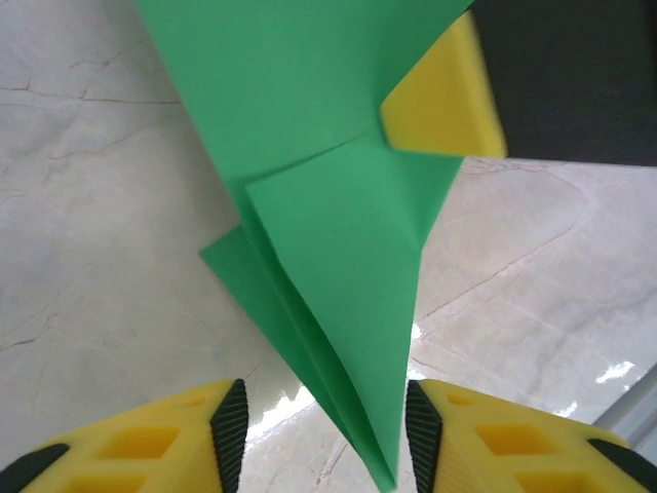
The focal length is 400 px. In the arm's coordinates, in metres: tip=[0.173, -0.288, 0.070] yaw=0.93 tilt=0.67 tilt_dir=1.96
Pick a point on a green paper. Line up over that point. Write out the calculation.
Green paper: pixel (283, 81)
Going straight down, the gripper lands at: (266, 362)
Offset right in the picture ≈ -0.003 m
Offset up in the picture ≈ 0.089 m
Picture right, in the arm's axes = (cos(yaw), sin(yaw)) = (cos(0.93), sin(0.93)) = (0.598, 0.802)
Picture up, in the arm's axes = (-sin(yaw), cos(yaw)) = (-0.802, 0.598)
Move = offset right × picture right + offset up × picture up = -0.003 × (0.598, 0.802) + 0.089 × (-0.802, 0.598) = (-0.073, 0.051) m
New position = tip + move = (0.173, -0.288) + (-0.073, 0.051) = (0.100, -0.237) m
Length of the move = √((-0.073)² + 0.051²) = 0.089 m
Lined up already (within 0.02 m)? 0.089 ≥ 0.02, so no
